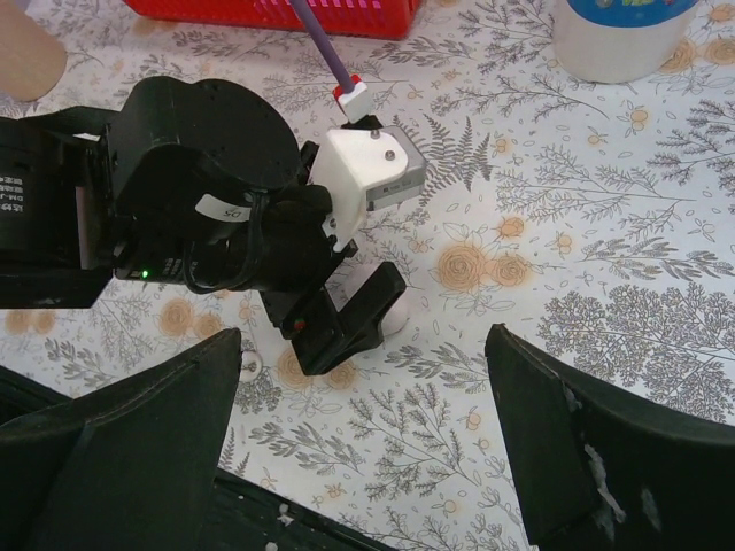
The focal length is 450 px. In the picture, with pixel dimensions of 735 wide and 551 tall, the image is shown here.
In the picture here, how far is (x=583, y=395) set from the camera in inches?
3.47

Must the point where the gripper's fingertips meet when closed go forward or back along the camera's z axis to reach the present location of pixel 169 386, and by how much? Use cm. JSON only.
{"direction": "back", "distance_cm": 5.4}

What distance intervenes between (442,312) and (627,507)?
1.054ft

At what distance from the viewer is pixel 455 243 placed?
1.320ft

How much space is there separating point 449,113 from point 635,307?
24.1cm

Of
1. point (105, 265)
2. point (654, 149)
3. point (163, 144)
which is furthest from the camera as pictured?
point (654, 149)

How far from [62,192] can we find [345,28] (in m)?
0.38

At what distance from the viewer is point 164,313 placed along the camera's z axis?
46.5 centimetres

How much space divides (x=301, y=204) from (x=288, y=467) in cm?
24.0

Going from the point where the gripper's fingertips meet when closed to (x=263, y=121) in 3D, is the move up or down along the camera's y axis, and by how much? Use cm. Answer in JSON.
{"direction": "up", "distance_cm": 9.1}

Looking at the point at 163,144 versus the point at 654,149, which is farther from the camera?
the point at 654,149

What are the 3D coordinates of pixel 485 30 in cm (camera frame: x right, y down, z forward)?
(11.8, -25.2, 45.0)

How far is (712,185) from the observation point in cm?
35.8

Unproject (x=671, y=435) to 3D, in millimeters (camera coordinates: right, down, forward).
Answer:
(43, 22, 63)

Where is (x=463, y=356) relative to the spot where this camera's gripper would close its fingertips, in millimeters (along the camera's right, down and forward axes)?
(81, 44, 227)

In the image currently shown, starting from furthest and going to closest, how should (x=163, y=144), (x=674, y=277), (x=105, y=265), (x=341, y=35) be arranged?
(x=341, y=35) > (x=674, y=277) > (x=105, y=265) > (x=163, y=144)

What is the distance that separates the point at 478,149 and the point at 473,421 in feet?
0.80

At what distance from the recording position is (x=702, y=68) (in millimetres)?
384

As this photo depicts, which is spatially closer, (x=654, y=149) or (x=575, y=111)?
(x=654, y=149)

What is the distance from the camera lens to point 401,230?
1.375ft

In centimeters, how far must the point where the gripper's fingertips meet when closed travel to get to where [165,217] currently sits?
11.6

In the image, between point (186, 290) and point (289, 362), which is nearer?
point (289, 362)

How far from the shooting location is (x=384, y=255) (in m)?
0.42

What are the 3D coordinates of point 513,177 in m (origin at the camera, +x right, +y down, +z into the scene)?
(0.131, -0.093, 0.403)

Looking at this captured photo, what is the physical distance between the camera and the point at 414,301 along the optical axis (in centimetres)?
39.9

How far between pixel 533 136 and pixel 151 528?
0.42 meters

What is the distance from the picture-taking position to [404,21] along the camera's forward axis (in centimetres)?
44.5
